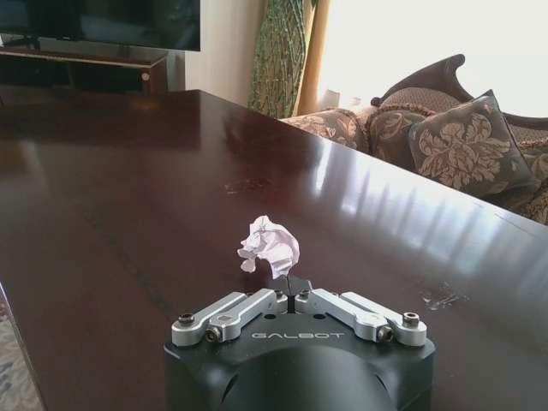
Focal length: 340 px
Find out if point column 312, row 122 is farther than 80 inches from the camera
no
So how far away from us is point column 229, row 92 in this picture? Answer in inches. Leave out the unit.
108.6
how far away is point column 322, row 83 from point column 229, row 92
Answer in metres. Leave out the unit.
0.764
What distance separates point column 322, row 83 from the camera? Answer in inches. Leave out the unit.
101.4
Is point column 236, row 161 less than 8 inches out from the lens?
no
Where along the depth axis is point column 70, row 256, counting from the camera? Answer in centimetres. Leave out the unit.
25.1
